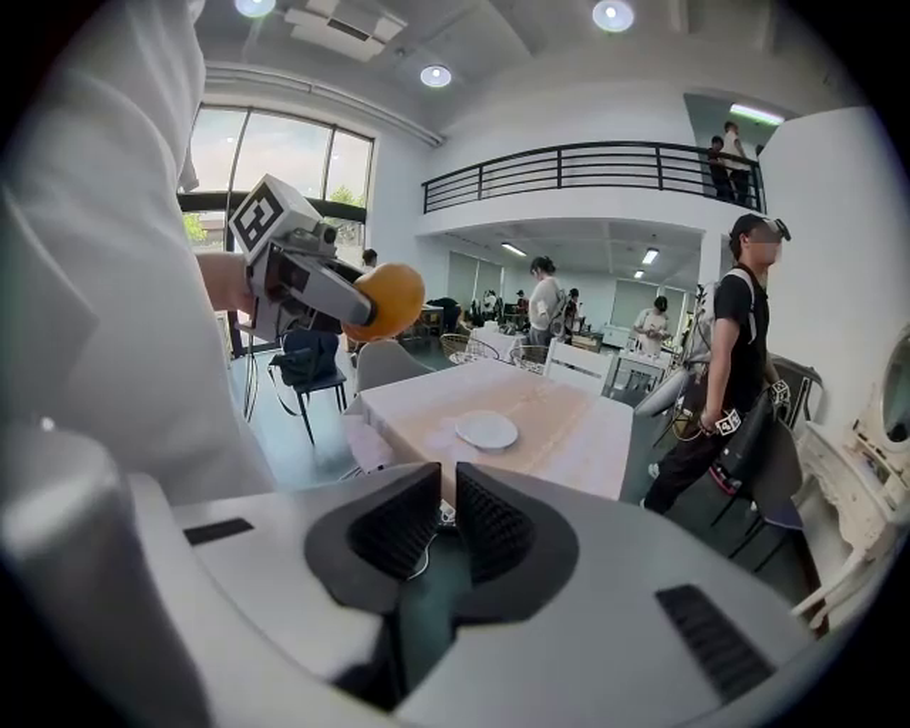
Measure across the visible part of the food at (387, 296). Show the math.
Physical span ≈ 7.0 cm
Edge pixels: (377, 339), (396, 263)
Span in the image = √((396 − 377)² + (339 − 263)²) = 78 px
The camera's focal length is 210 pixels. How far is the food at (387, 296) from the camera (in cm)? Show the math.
Distance = focal length × physical span ÷ span in the image = 210 × 7.0 ÷ 78 = 18.8 cm
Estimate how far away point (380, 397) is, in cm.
64.5
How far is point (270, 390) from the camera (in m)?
2.045
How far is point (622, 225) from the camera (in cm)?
255.8
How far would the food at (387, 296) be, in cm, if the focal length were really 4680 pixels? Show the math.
Distance = focal length × physical span ÷ span in the image = 4680 × 7.0 ÷ 78 = 420.0 cm
